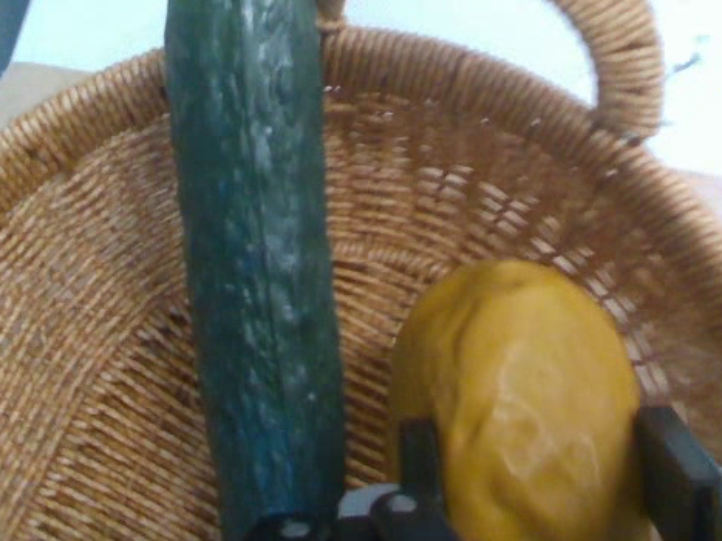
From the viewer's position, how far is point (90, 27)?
360mm

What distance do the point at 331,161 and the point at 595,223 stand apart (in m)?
0.088

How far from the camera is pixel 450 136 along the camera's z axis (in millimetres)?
290

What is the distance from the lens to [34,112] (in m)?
0.268

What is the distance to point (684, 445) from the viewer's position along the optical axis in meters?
0.162

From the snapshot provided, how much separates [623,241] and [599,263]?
1.5 cm

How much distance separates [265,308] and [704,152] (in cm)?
17.7

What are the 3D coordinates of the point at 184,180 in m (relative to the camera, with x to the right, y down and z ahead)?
(-0.045, -0.023, 0.242)

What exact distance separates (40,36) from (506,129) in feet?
0.625

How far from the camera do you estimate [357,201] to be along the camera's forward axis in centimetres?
31.6

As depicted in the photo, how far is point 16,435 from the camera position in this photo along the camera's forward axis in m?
0.308

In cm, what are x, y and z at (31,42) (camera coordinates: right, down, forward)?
(-12.4, -8.6, 36.1)

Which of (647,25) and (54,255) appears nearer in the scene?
(647,25)

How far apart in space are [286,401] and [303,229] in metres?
0.044

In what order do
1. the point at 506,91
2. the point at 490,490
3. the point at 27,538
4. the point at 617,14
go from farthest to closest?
the point at 27,538 → the point at 506,91 → the point at 617,14 → the point at 490,490

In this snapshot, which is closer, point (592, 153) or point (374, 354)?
point (592, 153)

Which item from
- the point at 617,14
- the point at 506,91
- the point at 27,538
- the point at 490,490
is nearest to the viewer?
the point at 490,490

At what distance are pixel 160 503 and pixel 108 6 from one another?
0.614ft

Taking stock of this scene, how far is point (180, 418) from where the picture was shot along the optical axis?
31.2 centimetres

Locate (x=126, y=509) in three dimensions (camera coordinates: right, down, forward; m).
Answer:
(-0.076, 0.078, 0.302)

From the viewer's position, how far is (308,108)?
0.798ft

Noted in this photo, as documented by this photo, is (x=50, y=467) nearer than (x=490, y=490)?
No

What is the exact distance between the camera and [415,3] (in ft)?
1.153
